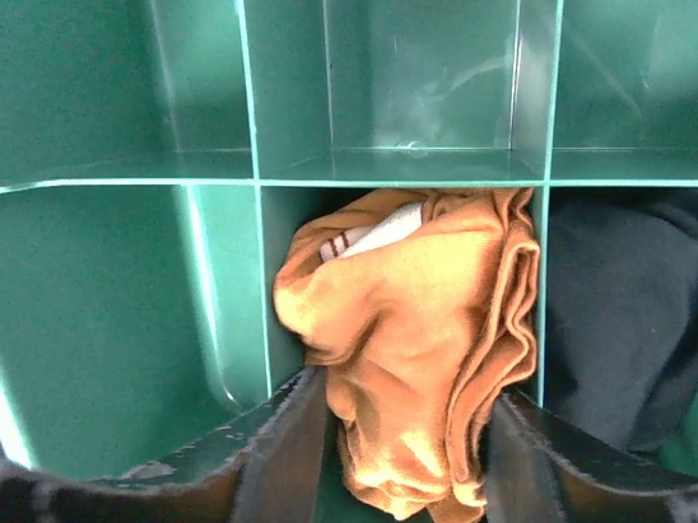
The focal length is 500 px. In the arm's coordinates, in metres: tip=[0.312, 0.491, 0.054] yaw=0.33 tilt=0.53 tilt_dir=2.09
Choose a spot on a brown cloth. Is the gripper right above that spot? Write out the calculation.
Brown cloth: pixel (415, 323)
Where the gripper would land: (394, 375)
Error right in the image ≈ 0.009 m
Error up in the image ≈ 0.026 m
Image right, in the arm's axes = (cos(yaw), sin(yaw)) = (cos(0.33), sin(0.33)) = (0.946, 0.324)
Image up, in the arm's axes = (-sin(yaw), cos(yaw)) = (-0.324, 0.946)
Move = error right × image right + error up × image up = 0.009 × (0.946, 0.324) + 0.026 × (-0.324, 0.946) = (0.000, 0.028) m
Target = tip + move = (0.312, 0.491) + (0.000, 0.028) = (0.312, 0.519) m
Distance to move = √(0.000² + 0.028²) = 0.028 m
Lined up (within 0.02 m)? 0.028 ≥ 0.02, so no
